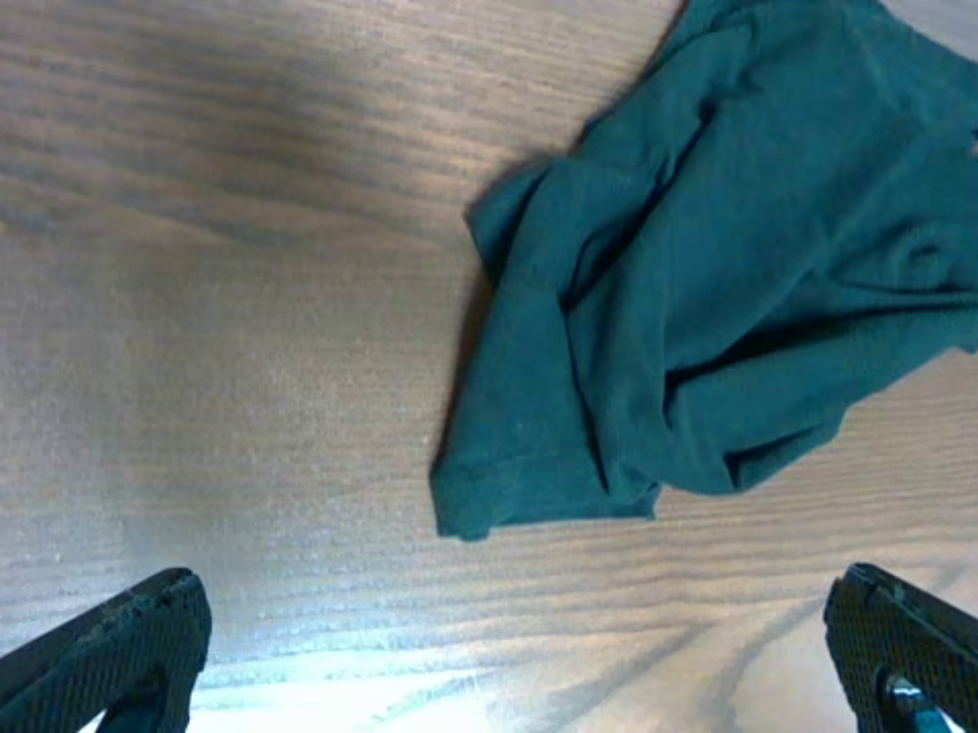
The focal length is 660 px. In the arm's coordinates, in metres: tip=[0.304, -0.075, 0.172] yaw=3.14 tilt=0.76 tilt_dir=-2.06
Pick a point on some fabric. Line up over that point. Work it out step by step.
Fabric: pixel (775, 241)
Spot straight below the gripper: (324, 536)
Offset right in the image ≈ 0.235 m
Offset up in the image ≈ 0.158 m
Image right, in the arm's axes = (cos(yaw), sin(yaw)) = (cos(3.14), sin(3.14)) = (-1.000, 0.002)
Image up, in the arm's axes = (-sin(yaw), cos(yaw)) = (-0.002, -1.000)
Move = offset right × image right + offset up × image up = 0.235 × (-1.000, 0.002) + 0.158 × (-0.002, -1.000) = (-0.235, -0.158) m
Goal = tip + move = (0.304, -0.075) + (-0.235, -0.158) = (0.069, -0.233) m
Distance to move = √((-0.235)² + (-0.158)²) = 0.283 m
Lined up before moving (within 0.02 m)? 0.283 ≥ 0.02, so no
